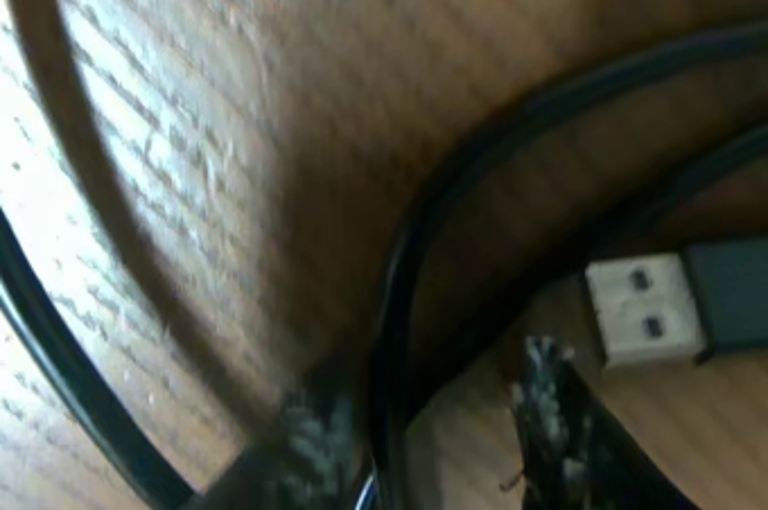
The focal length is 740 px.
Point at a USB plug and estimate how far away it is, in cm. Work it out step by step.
Position in the image: (730, 301)
Opposite edges: (722, 242), (739, 349)
Span in the image = √((739 − 722)² + (349 − 242)²) = 108 px
True span ≈ 1.4 cm
Distance = focal length × true span / span in the image = 740 × 1.4 / 108 = 9.6 cm
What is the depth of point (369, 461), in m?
0.098
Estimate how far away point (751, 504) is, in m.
0.115
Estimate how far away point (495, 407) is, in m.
0.103
